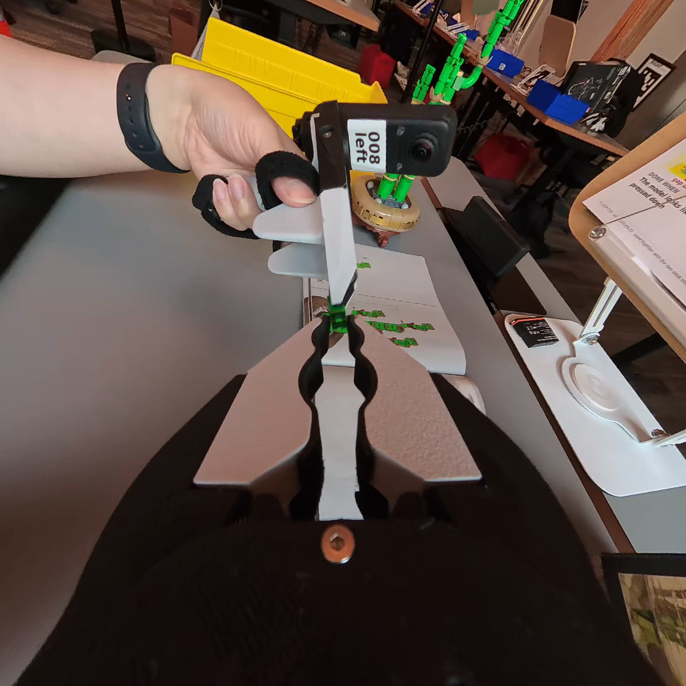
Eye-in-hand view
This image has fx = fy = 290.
> What's the range from the camera to the open instruction booklet at column 401, row 297? I need it in cm. Tell me briefly.
Approximately 35.6 centimeters.
> Can you tell if the point at column 303, row 495 is more than 50 centimeters away from the camera?
no
> Is the point at column 614, row 153 nearer to the point the photo was taken from than the point at column 168, row 586?
no
> depth check: the point at column 592, row 492 vs the point at column 191, row 14, which is farther
Tell me briefly.
That would be the point at column 191, row 14.
> farther from camera: the point at column 393, row 33 than the point at column 579, row 287?
yes
